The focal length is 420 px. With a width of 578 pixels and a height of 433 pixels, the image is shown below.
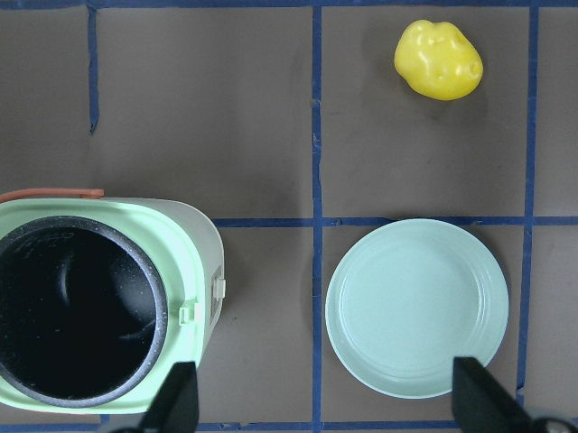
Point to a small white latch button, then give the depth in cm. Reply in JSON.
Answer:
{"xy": [218, 289], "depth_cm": 37.5}

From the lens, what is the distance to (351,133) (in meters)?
0.464

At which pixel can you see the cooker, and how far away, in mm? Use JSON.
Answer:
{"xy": [194, 244], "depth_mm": 314}

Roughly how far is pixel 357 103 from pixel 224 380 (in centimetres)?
35.0

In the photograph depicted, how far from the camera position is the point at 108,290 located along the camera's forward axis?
418 mm

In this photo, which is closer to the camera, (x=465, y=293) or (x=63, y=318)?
(x=63, y=318)

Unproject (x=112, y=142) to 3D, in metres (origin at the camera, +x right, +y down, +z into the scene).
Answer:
(-0.201, -0.079, 0.462)

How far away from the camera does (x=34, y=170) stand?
1.517 feet

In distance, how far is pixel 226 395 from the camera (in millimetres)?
485

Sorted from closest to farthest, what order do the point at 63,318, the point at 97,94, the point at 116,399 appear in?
the point at 116,399
the point at 63,318
the point at 97,94

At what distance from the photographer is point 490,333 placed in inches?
18.45

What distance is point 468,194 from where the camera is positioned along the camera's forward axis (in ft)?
1.544

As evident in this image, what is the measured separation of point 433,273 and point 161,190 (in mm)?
319

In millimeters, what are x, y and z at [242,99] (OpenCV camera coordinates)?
(-57, -126, 460)

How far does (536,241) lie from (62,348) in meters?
0.496

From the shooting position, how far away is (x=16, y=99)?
1.498ft

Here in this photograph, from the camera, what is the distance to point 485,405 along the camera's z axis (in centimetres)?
12.2

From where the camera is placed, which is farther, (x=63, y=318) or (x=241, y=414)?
(x=241, y=414)

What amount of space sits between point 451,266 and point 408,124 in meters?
0.166
